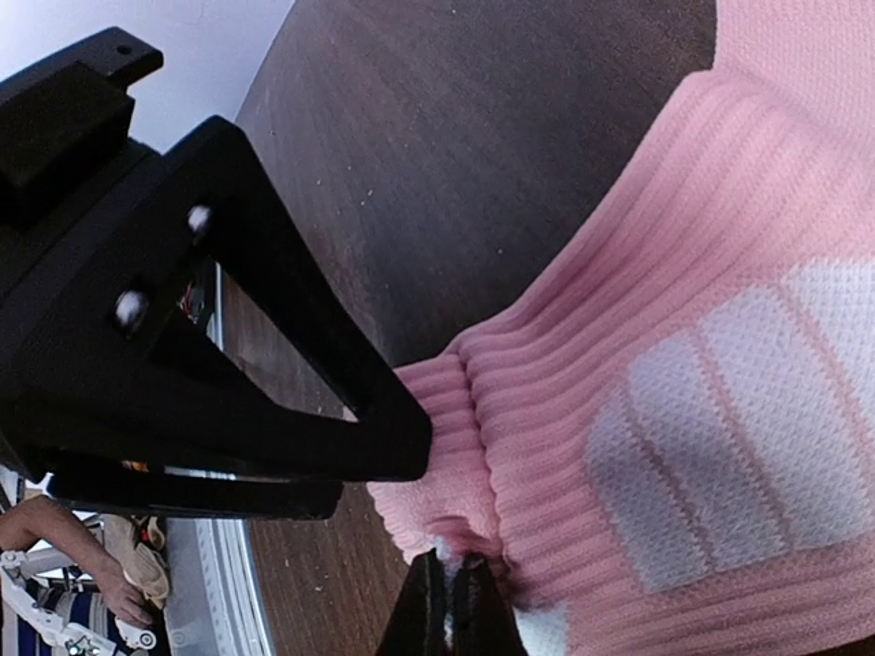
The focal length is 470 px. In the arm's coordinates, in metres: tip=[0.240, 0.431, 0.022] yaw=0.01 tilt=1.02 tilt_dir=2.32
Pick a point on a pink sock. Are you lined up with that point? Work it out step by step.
Pink sock: at (654, 433)
Going straight down, the gripper lands at: (472, 568)
Error right in the image ≈ 0.047 m
Error up in the image ≈ 0.029 m
Image right, in the arm's axes = (cos(yaw), sin(yaw)) = (cos(0.01), sin(0.01)) = (1.000, 0.010)
Image up, in the arm's axes = (-sin(yaw), cos(yaw)) = (-0.010, 1.000)
Move = error right * image right + error up * image up = 0.047 * (1.000, 0.010) + 0.029 * (-0.010, 1.000) = (0.047, 0.029) m
Target = tip + move = (0.240, 0.431) + (0.047, 0.029) = (0.287, 0.460) m
Distance to move = sqrt(0.047^2 + 0.029^2) = 0.055 m
Lined up (within 0.02 m)? 0.055 >= 0.02, so no
